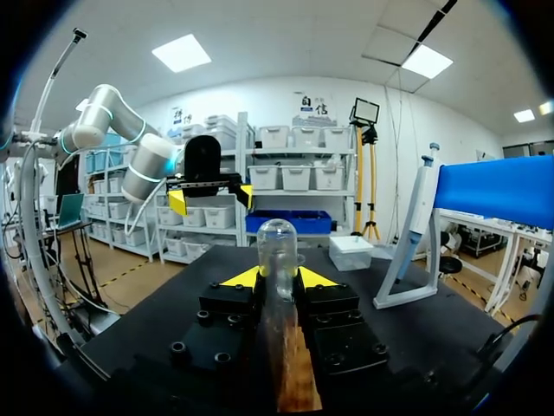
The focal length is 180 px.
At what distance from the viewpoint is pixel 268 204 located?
2361mm

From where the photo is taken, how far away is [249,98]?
2289 mm

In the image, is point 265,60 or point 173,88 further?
point 173,88

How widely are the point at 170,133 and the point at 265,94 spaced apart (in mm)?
1618

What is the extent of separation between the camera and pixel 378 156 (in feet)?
7.21

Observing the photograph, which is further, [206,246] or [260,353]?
[206,246]

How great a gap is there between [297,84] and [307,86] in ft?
0.49

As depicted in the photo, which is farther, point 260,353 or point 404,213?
point 404,213

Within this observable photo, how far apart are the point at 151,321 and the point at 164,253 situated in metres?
2.32

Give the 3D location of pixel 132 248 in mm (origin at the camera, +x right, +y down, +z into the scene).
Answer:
(-2269, 708, 2056)

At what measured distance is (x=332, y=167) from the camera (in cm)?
164.3

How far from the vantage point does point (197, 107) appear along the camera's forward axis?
2.35 meters

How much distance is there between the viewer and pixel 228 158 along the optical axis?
220.0cm

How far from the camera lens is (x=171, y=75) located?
1846 millimetres

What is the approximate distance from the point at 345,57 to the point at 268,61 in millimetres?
1002

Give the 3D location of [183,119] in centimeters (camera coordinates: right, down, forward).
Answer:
(-153.9, -130.8, 237.3)

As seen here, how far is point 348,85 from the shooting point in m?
2.16
